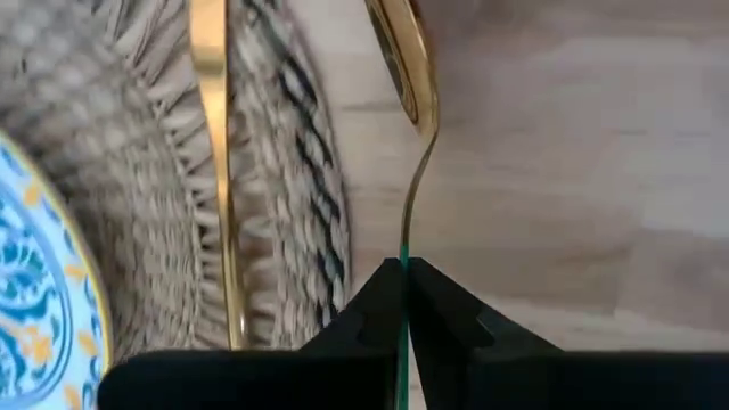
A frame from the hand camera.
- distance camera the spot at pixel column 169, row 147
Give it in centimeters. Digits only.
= 14.7
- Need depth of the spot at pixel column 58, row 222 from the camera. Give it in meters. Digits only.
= 0.147
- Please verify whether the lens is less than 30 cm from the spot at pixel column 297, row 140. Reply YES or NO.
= YES.
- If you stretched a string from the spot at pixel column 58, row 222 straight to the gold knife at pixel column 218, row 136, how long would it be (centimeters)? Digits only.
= 7.6
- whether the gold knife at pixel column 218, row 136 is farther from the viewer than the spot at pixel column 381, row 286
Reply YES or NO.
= YES.
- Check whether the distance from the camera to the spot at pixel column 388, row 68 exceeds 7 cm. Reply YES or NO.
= YES.
